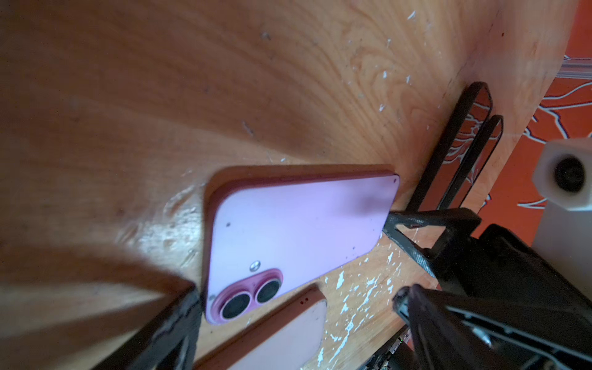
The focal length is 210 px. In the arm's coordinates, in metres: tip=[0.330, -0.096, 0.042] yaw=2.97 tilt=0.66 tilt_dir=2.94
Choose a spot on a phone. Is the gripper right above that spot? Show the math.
Phone: at (288, 228)
Going straight down, the gripper lands at: (272, 263)
Error right in the image ~ 0.010 m
Error up in the image ~ 0.017 m
Image right, in the arm's axes = (cos(yaw), sin(yaw)) = (cos(2.97), sin(2.97)) = (-0.985, 0.171)
Image up, in the arm's axes = (-sin(yaw), cos(yaw)) = (-0.171, -0.985)
Move = error right * image right + error up * image up = 0.010 * (-0.985, 0.171) + 0.017 * (-0.171, -0.985) = (-0.013, -0.015) m
New position = tip + move = (0.330, -0.096) + (-0.013, -0.015) = (0.317, -0.111) m
Length of the move = sqrt((-0.013)**2 + (-0.015)**2) = 0.01985 m
Lined up (within 0.02 m)? 0.01985 < 0.02, so yes
